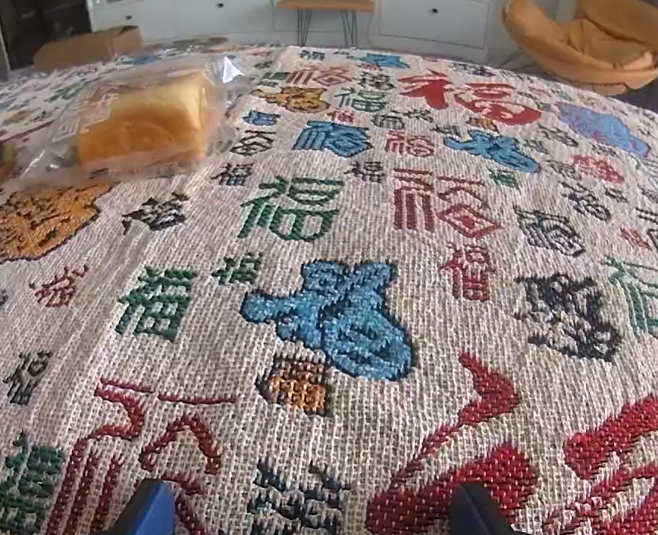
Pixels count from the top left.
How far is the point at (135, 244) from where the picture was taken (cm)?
Approx. 18.8 cm
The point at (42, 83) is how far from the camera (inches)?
Approx. 18.4 in
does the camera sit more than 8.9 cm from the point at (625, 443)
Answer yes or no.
Yes
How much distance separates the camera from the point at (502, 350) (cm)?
Approx. 15.0 cm
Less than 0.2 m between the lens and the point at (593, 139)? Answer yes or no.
No
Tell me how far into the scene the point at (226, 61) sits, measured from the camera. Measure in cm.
Approx. 27.6 cm
